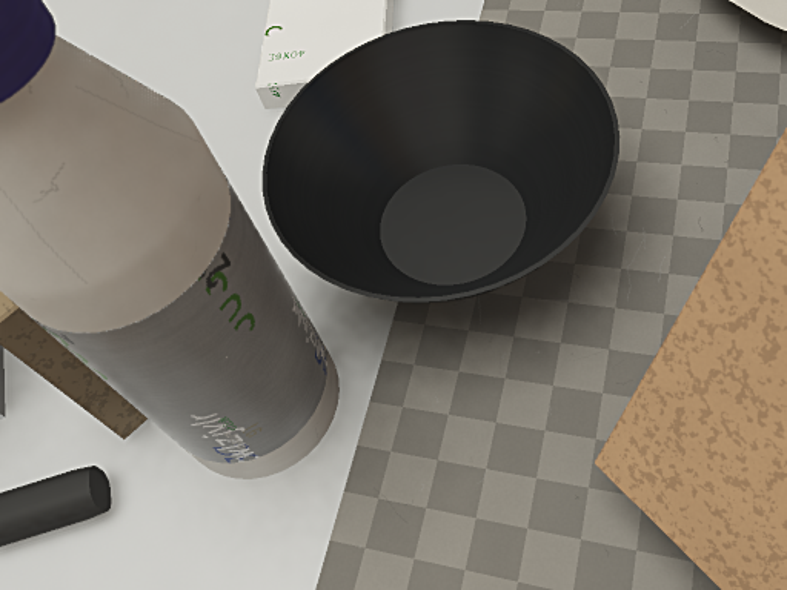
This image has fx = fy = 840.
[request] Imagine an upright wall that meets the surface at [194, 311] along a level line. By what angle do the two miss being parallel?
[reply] Around 0°.
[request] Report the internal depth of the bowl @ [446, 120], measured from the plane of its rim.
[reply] Around 3.9 cm.
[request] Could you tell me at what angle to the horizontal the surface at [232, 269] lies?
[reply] Around 90°.
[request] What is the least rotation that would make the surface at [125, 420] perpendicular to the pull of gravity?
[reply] Around 90°.
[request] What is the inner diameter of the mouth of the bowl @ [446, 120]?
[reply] Around 10.4 cm.
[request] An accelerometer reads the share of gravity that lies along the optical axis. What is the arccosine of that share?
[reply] Around 33°.
